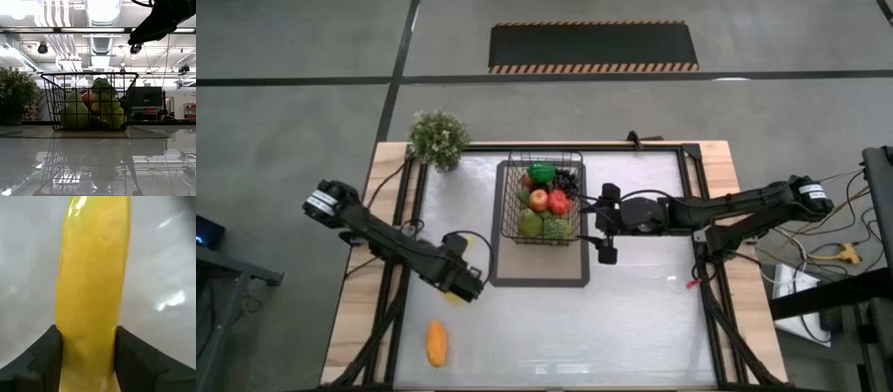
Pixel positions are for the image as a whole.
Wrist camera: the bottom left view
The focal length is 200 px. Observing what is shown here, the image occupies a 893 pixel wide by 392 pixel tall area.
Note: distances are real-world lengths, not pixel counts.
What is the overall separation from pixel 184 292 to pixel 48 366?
4.78 inches

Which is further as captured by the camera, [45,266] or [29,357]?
[45,266]

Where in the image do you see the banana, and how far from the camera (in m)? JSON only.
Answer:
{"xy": [95, 279], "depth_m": 0.084}

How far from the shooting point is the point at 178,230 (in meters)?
0.152

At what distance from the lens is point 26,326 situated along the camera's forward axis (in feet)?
0.550

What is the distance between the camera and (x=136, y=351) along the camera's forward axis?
0.077m

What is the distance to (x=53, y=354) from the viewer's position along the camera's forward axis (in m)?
0.073

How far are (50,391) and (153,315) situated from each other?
106mm

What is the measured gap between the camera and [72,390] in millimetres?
95

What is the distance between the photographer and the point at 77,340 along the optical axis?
3.49 inches

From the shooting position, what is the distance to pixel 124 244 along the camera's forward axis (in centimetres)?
8.6

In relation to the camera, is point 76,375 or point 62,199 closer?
point 76,375

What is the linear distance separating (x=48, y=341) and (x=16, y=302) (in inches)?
4.00

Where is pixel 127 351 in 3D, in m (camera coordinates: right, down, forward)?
(0.012, 0.023, 0.082)

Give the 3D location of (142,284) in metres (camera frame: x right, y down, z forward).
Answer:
(0.033, -0.007, 0.156)

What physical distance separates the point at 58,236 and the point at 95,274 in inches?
3.62

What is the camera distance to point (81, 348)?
0.293ft

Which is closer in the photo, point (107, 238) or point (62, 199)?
point (107, 238)
